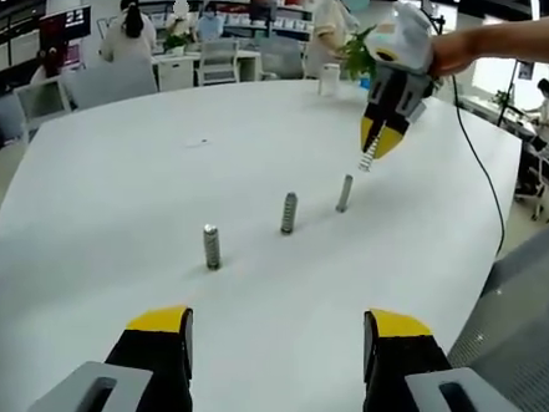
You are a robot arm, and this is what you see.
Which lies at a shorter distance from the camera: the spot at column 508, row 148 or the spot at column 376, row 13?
the spot at column 508, row 148
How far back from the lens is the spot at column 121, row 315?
roughly 223mm
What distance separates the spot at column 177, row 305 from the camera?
roughly 246mm
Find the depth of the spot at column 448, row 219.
roughly 390mm
